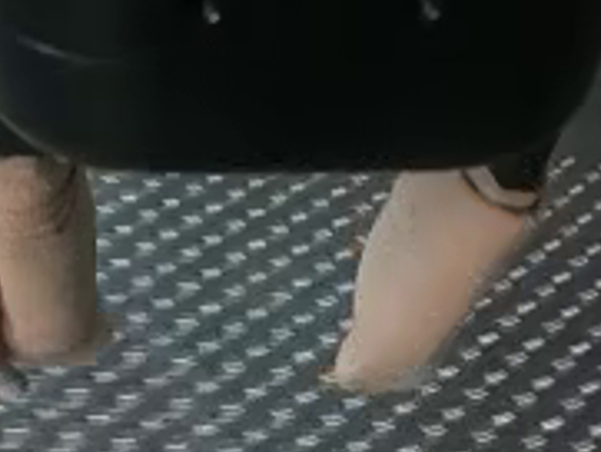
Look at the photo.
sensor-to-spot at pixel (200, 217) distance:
0.464 m.
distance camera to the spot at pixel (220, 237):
0.457 m.
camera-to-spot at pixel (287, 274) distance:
0.449 m.
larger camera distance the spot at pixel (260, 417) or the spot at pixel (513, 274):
The spot at pixel (513, 274).
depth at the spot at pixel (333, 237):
0.471 m.
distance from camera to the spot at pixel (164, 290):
0.428 m.
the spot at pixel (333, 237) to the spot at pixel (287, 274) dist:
0.034 m.
